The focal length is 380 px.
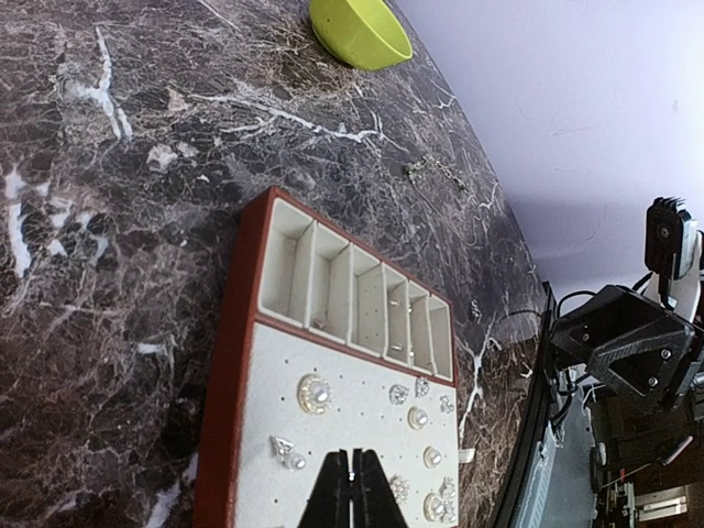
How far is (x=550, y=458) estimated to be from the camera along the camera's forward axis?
0.404 m

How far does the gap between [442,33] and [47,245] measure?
799 mm

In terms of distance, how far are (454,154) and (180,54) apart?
38.2 cm

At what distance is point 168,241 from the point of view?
0.140m

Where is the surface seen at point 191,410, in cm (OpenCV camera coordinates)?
(-5.5, 5.3, 12.4)

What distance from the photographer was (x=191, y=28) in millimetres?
184

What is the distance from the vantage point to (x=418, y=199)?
329 mm

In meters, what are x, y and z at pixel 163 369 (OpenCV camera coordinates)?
(-0.064, 0.037, 0.121)

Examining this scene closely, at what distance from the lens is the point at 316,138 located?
241 millimetres

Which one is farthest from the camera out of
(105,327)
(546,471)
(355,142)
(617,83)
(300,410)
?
(617,83)

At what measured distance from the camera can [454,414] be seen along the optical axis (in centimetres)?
21.1

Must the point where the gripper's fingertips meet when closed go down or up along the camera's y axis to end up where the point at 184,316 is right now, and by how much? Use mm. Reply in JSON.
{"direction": "up", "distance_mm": 35}

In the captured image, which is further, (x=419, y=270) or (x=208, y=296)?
(x=419, y=270)

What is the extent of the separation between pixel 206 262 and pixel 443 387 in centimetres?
15.2

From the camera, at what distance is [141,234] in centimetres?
13.1

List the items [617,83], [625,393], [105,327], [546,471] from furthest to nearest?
1. [617,83]
2. [546,471]
3. [625,393]
4. [105,327]

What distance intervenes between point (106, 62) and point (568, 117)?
2.392 feet

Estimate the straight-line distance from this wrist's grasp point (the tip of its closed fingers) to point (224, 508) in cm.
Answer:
4.5

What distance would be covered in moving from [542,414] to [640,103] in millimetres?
576

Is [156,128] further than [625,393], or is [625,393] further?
[625,393]

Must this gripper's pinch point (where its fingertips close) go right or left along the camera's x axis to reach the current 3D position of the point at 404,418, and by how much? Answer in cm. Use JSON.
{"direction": "right", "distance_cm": 2.8}

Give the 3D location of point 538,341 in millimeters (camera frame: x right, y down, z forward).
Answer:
(291, 114, 504)

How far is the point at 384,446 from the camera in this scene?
15.9 centimetres

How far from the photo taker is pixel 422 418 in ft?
0.584

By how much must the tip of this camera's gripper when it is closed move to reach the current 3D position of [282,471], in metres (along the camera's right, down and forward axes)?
(-0.024, 0.017, 0.024)

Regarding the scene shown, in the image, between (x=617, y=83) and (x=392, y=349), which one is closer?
(x=392, y=349)

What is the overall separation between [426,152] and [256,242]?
294mm
